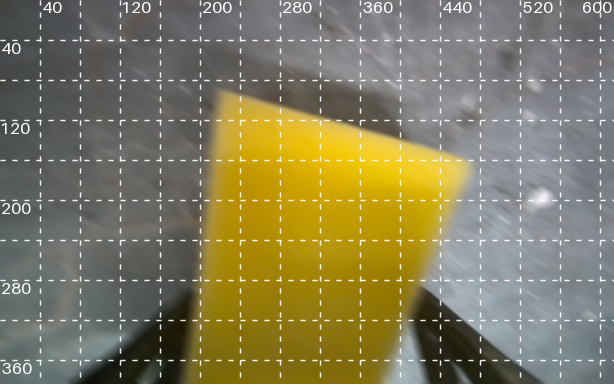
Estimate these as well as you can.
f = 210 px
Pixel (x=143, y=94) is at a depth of 7.4 cm.
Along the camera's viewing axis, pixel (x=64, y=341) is 9.5 cm out.
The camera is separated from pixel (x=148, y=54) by 7.1 cm.
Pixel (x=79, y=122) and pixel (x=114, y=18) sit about 3.5 cm from each other.
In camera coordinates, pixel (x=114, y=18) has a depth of 6.8 cm.
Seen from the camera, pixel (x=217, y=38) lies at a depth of 7.2 cm.
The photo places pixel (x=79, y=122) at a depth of 7.4 cm.
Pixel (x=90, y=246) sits 8.5 cm from the camera.
